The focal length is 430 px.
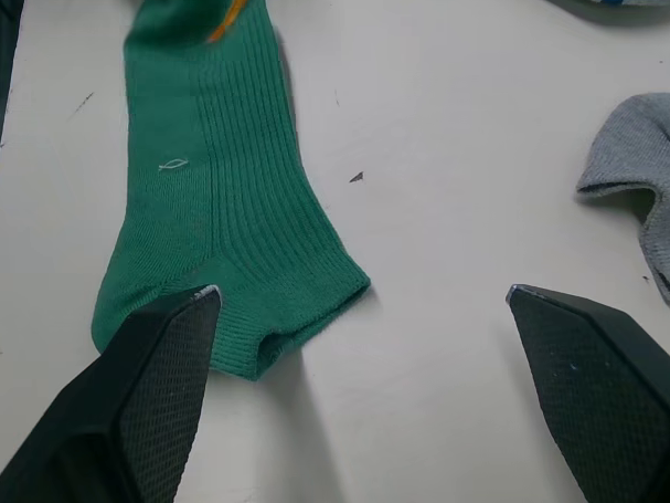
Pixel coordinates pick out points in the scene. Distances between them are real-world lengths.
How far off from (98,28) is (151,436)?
27.4 centimetres

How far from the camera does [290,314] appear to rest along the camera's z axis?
0.15 metres

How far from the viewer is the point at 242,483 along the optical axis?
12.9 centimetres

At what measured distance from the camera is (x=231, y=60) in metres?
0.21

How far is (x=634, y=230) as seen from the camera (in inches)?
6.13

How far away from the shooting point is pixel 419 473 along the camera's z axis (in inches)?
4.92

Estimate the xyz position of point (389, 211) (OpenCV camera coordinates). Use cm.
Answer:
(2.1, -1.6, 17.0)

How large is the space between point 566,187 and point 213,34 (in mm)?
191

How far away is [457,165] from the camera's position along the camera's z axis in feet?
0.58

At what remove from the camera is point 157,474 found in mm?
66

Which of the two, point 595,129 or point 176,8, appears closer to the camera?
point 595,129

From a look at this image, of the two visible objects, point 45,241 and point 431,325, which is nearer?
point 431,325

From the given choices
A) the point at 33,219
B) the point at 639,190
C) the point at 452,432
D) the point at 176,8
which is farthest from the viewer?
the point at 176,8

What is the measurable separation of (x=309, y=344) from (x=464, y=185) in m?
0.09

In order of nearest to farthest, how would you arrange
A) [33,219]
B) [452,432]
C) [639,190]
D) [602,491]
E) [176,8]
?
1. [602,491]
2. [452,432]
3. [639,190]
4. [33,219]
5. [176,8]

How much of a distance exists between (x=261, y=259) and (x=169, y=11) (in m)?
0.16

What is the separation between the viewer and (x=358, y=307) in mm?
152

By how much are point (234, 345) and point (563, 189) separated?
0.14 meters

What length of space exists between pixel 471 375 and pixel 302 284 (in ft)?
0.21

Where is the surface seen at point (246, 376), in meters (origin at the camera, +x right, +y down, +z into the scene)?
(-0.027, 0.038, 0.131)

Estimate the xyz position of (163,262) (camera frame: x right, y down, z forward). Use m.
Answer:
(-0.064, 0.004, 0.159)

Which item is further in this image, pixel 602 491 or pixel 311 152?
pixel 311 152

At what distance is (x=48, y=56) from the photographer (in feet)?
0.81
